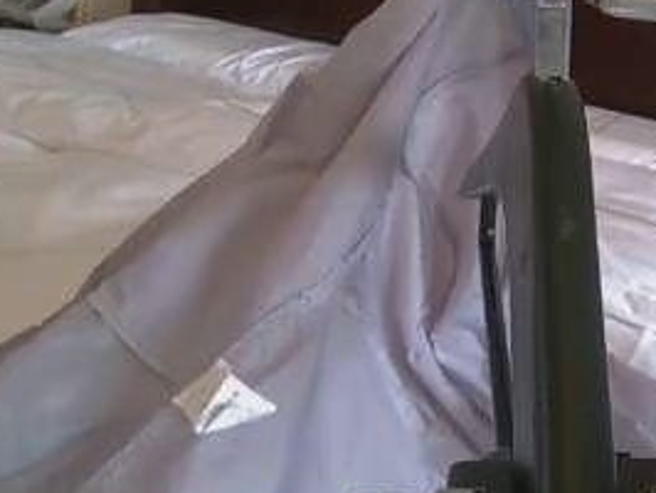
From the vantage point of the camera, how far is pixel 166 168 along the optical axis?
1171 millimetres

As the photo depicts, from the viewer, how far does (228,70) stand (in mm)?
1918

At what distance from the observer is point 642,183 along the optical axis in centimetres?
118.8

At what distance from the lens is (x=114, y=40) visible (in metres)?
1.963

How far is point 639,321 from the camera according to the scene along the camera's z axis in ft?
2.871

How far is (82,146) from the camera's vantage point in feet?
4.138

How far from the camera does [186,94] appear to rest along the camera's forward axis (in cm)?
143.4

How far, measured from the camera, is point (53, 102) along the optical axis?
1328 mm

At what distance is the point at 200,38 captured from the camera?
2.025 meters
